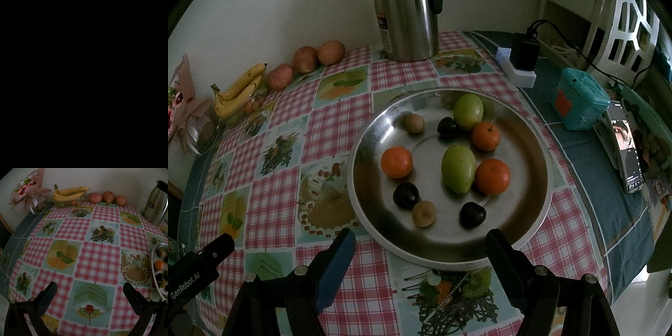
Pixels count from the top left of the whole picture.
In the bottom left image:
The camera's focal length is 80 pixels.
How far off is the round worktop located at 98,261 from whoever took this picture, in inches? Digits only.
9.0
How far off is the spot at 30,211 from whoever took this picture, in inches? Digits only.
20.2
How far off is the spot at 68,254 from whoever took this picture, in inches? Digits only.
9.9
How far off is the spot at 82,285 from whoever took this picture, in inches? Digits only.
7.8
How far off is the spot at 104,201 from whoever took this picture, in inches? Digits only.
15.8
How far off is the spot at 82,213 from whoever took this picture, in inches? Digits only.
13.9
